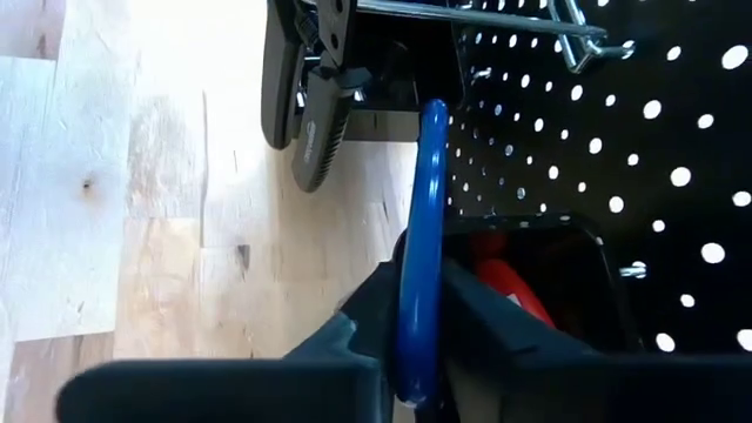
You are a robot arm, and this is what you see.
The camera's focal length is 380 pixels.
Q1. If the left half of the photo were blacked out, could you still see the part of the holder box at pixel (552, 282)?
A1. yes

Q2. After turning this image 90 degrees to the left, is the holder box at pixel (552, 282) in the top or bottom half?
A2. top

